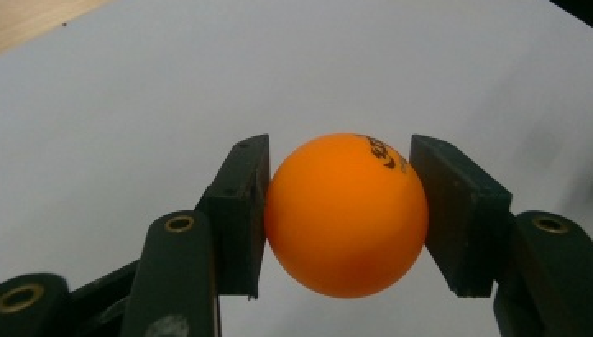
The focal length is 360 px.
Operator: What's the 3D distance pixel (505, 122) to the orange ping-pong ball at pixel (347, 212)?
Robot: 11.4 inches
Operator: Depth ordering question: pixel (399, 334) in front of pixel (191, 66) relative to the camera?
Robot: Yes
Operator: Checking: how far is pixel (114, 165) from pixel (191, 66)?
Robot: 3.7 inches
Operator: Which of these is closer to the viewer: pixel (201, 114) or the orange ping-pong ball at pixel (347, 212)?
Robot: The orange ping-pong ball at pixel (347, 212)
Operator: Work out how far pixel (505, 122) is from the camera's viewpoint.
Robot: 11.8 inches
